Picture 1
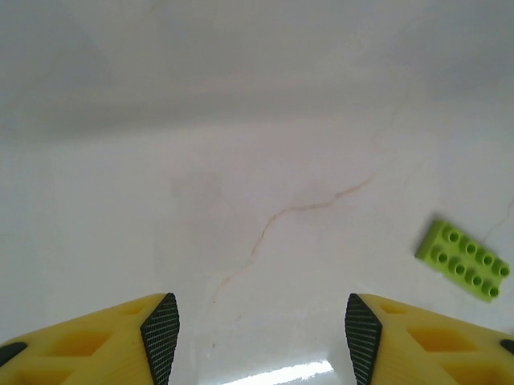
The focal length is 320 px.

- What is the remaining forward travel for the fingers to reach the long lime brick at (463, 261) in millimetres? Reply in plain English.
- 104 millimetres from the fingertips.
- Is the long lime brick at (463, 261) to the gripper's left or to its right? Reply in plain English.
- That's right.
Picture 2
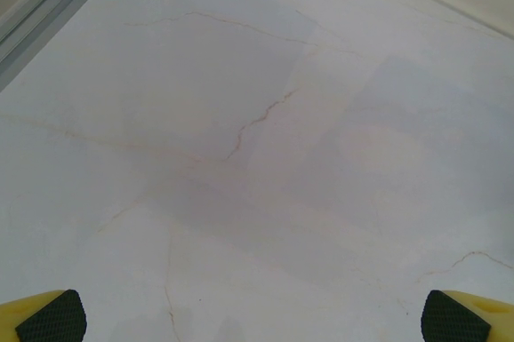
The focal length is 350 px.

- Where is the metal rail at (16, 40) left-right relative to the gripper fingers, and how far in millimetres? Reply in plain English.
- It comes to 211 millimetres left.
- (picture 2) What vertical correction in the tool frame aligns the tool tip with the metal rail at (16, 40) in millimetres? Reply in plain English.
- Approximately 49 millimetres up.
